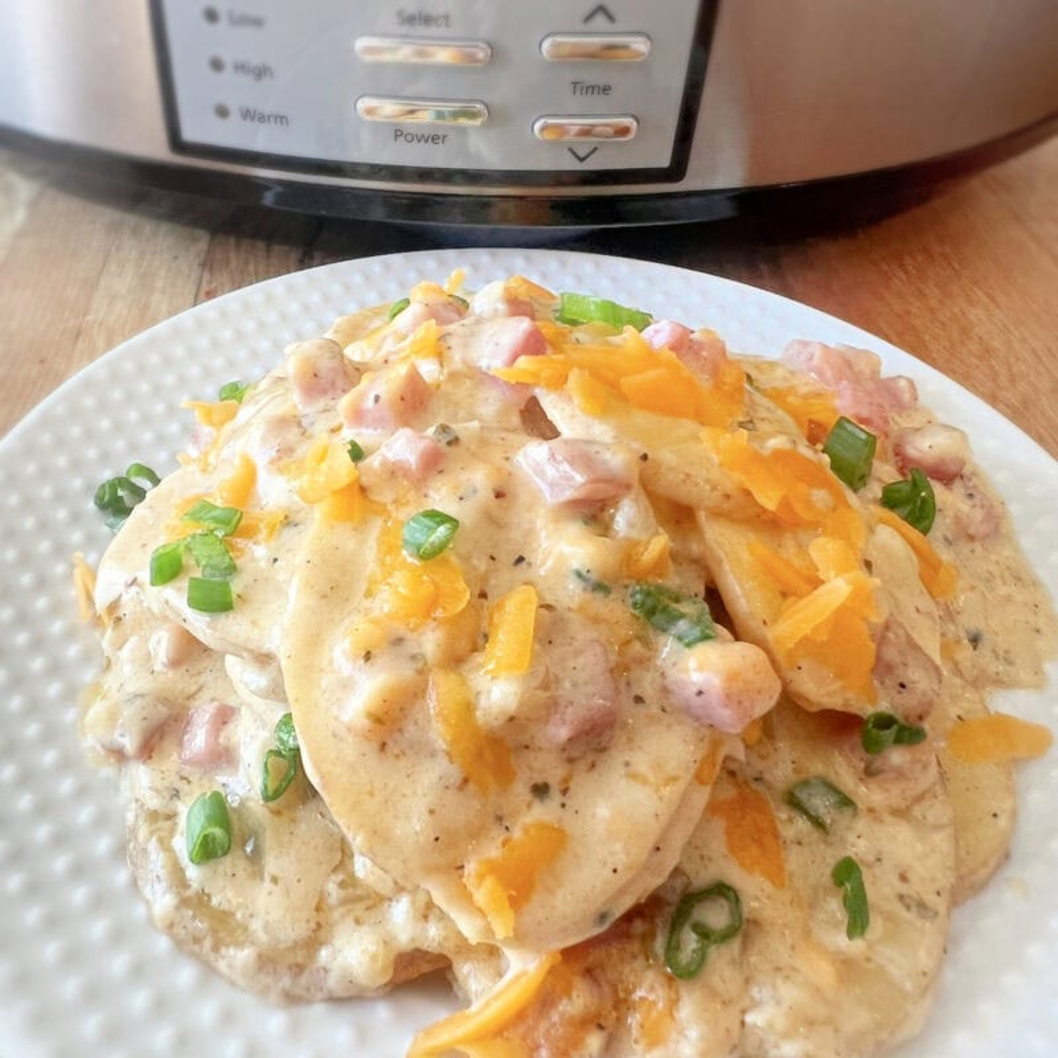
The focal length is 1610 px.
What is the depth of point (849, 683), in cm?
21.4
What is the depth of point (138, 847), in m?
0.218
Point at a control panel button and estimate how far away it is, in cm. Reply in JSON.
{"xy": [422, 50], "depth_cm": 28.0}
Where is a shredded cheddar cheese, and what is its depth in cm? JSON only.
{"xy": [467, 733], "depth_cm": 19.9}
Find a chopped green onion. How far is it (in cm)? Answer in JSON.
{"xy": [698, 930], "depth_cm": 20.6}
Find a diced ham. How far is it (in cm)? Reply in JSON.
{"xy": [853, 381], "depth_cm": 26.7}
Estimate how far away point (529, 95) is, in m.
0.288
